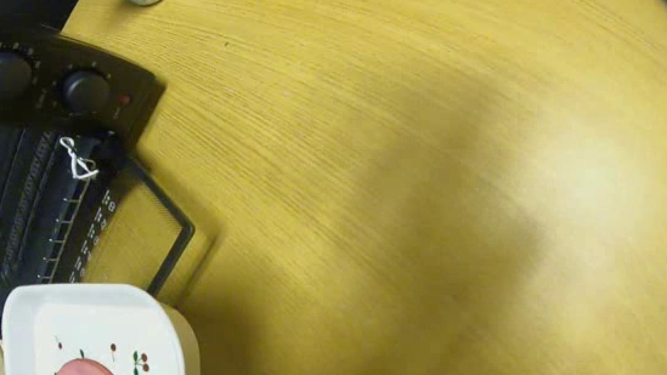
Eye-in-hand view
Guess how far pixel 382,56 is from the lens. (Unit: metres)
Approximately 0.249 m.
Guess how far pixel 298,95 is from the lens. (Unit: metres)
Approximately 0.270 m.
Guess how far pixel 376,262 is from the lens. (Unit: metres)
Approximately 0.240 m.
